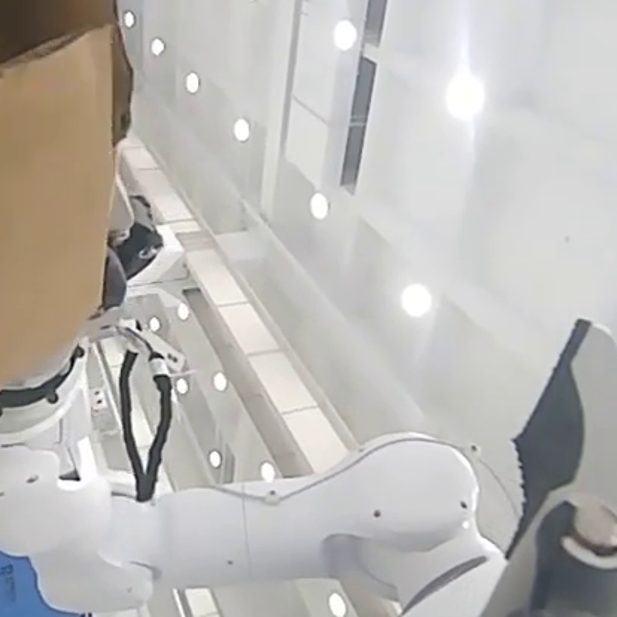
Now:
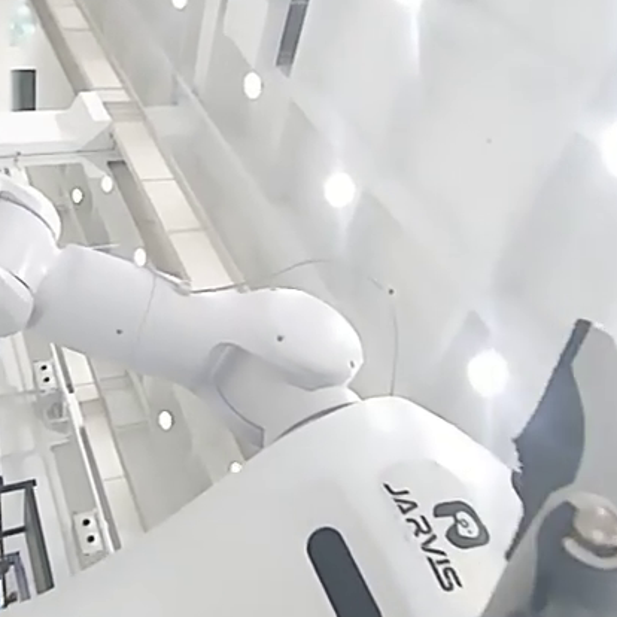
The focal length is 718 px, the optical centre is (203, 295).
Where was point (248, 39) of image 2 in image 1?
[310, 163]
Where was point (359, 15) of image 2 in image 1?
[419, 130]
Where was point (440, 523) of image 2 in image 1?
out of view
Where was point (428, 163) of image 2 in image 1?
[506, 266]
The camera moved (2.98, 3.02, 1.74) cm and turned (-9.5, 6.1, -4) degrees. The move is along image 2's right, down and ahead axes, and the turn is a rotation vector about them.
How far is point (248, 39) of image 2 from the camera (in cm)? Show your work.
Same point in image 1: (310, 163)
Lens distortion: small
Without the rotation = (310, 163) rotated by (9.5, -6.1, 4) degrees = (249, 43)
Disparity in y = 43 - 39 = 4 px, too small to triangulate
Estimated depth: about 644.9 cm
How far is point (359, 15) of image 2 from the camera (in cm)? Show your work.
Same point in image 1: (419, 130)
Lens distortion: small
Without the rotation = (419, 130) rotated by (9.5, -6.1, 4) degrees = (362, 19)
Disparity in y = 19 - 15 = 4 px, too small to triangulate
Estimated depth: about 537.8 cm
